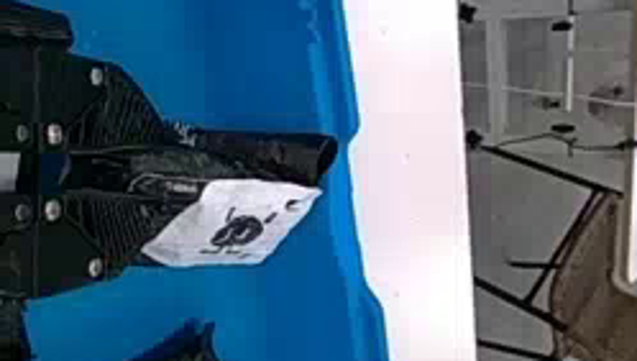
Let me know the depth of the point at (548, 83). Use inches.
82.2 inches.

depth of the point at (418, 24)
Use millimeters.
367 millimeters.

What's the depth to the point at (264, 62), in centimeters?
23.7 centimeters.

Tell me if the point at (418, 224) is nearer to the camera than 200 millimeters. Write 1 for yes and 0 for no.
0

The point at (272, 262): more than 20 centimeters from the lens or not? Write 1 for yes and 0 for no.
1

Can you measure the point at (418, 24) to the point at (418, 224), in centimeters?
14.3 centimeters.

